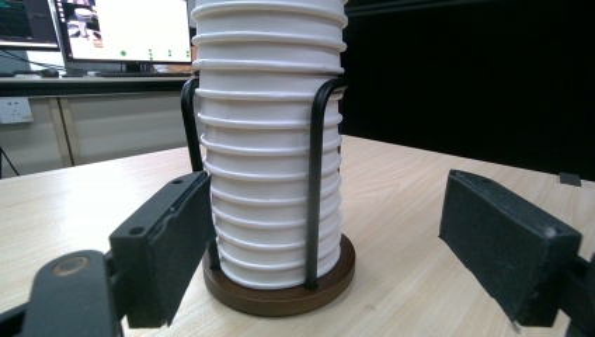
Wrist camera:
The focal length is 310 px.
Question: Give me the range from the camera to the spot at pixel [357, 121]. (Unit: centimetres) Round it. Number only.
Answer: 131

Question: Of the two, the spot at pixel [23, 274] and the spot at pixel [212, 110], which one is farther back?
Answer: spot at pixel [23, 274]

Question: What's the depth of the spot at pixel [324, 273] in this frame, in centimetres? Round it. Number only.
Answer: 19

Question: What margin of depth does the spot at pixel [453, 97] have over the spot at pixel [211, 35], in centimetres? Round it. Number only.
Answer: 82

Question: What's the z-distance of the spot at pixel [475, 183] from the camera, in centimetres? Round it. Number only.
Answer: 9

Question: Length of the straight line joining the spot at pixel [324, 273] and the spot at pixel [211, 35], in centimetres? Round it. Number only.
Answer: 15

